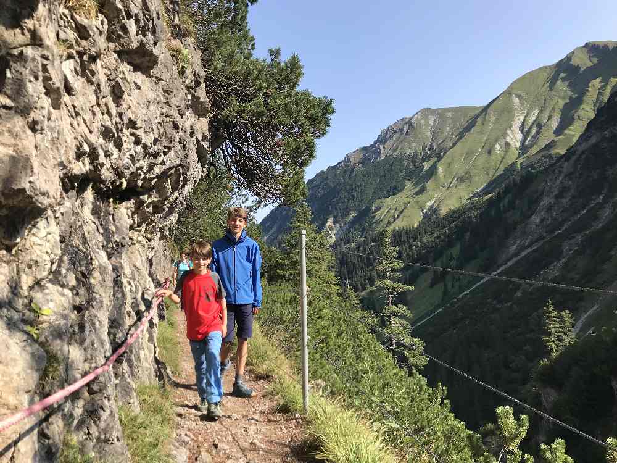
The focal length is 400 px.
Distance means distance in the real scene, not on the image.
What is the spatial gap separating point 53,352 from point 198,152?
892 centimetres

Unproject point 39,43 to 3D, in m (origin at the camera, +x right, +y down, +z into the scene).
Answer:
(-2.34, -1.63, 3.47)

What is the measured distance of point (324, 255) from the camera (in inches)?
1382

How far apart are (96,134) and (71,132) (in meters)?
0.77

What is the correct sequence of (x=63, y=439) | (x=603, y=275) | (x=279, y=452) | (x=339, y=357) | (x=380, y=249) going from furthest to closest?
1. (x=603, y=275)
2. (x=380, y=249)
3. (x=339, y=357)
4. (x=279, y=452)
5. (x=63, y=439)

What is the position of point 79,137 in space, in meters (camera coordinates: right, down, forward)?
(-2.66, -1.09, 4.64)

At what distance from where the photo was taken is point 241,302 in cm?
546

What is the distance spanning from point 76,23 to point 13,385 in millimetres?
4198

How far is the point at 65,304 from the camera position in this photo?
11.5 feet

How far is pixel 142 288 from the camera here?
21.0 feet

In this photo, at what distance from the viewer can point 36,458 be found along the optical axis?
265 centimetres

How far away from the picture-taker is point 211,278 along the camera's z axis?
4.91m

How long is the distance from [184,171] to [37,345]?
6.96 m

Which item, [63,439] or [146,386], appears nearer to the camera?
[63,439]

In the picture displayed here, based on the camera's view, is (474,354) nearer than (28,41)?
No

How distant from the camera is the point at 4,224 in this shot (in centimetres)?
305

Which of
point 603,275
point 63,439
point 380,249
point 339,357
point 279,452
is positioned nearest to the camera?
point 63,439

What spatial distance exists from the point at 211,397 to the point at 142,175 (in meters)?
4.40

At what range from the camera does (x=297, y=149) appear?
42.7 ft

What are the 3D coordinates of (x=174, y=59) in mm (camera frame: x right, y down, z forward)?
(-3045, -3917, 9109)

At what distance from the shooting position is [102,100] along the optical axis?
17.9ft

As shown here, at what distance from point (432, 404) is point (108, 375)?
24.6 ft

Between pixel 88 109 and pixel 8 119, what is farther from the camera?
pixel 88 109
